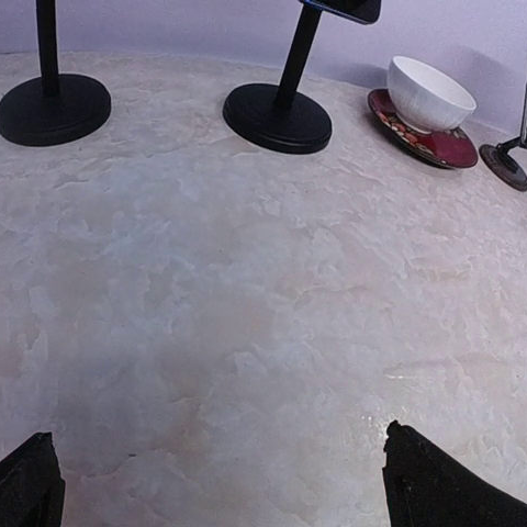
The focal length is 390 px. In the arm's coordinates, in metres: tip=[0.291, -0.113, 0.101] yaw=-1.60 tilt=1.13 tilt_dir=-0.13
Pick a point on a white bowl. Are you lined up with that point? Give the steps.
White bowl: at (432, 103)
Spot straight below the gripper: (185, 486)
Error right in the image ≈ 0.249 m
Error up in the image ≈ 0.337 m
Image right, in the arm's axes = (cos(yaw), sin(yaw)) = (cos(-1.60), sin(-1.60)) = (-0.029, -1.000)
Image up, in the arm's axes = (-sin(yaw), cos(yaw)) = (1.000, -0.029)
Move = error right * image right + error up * image up = 0.249 * (-0.029, -1.000) + 0.337 * (1.000, -0.029) = (0.330, -0.259) m
Target = tip + move = (0.291, -0.113) + (0.330, -0.259) = (0.621, -0.372) m
Length of the move = sqrt(0.330^2 + (-0.259)^2) = 0.420 m
Lined up (within 0.02 m)? 0.420 >= 0.02, so no
